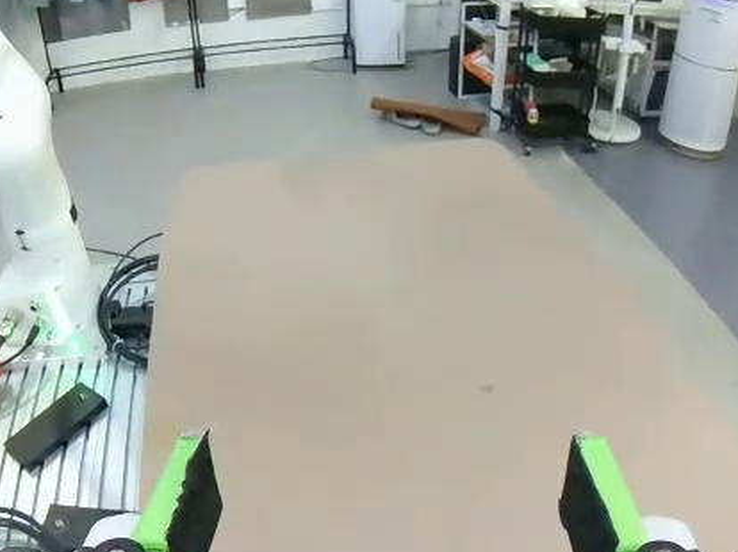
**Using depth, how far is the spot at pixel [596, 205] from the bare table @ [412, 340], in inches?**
Approximately 86.2 in

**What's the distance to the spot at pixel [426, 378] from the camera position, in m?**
Approximately 0.676 m

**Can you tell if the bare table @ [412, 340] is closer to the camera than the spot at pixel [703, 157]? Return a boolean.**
True

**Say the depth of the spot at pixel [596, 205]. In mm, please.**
Approximately 2670 mm

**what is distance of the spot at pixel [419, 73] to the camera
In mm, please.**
Approximately 4018 mm

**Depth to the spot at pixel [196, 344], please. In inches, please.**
Approximately 28.4 in

